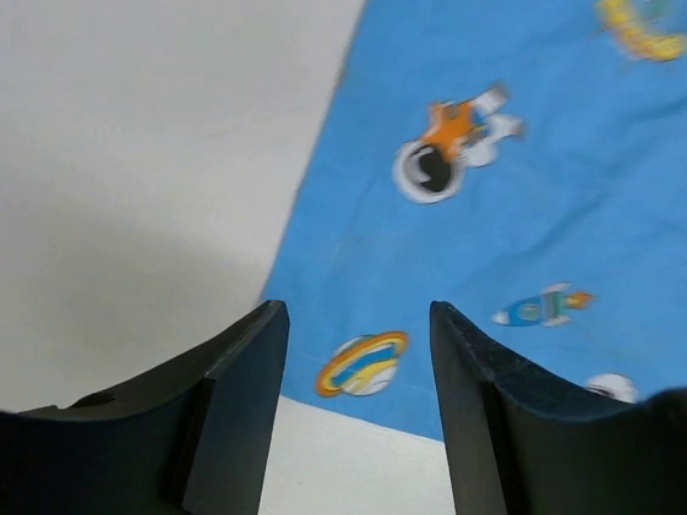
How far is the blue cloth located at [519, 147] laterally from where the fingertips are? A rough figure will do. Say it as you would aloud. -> right three inches
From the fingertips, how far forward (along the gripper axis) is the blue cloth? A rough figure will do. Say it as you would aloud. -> five inches
